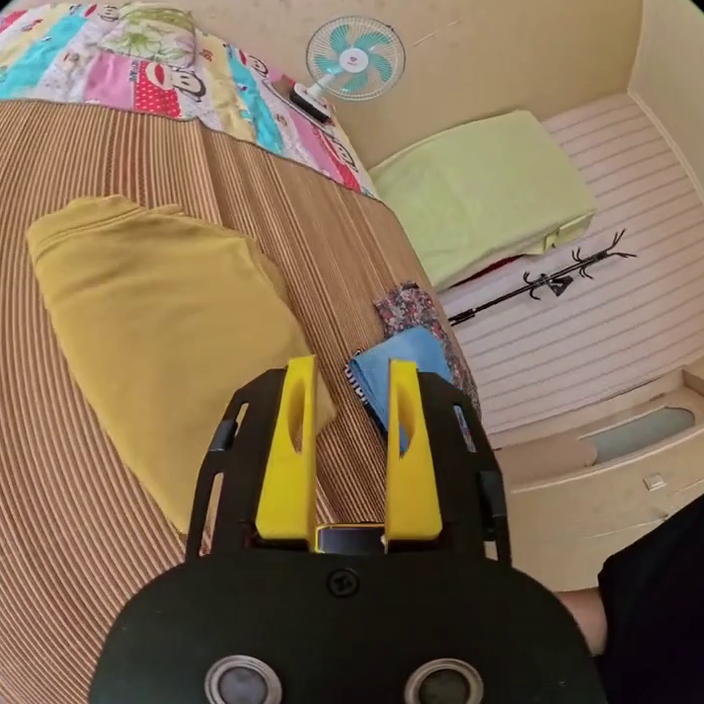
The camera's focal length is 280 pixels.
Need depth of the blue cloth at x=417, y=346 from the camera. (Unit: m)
Around 0.571 m
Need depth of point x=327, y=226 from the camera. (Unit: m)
Around 0.612 m
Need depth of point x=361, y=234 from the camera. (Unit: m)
Around 0.731 m
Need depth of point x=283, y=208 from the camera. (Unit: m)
Around 0.509 m
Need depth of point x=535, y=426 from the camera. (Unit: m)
Around 2.126 m
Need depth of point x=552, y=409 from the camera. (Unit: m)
Around 2.023 m
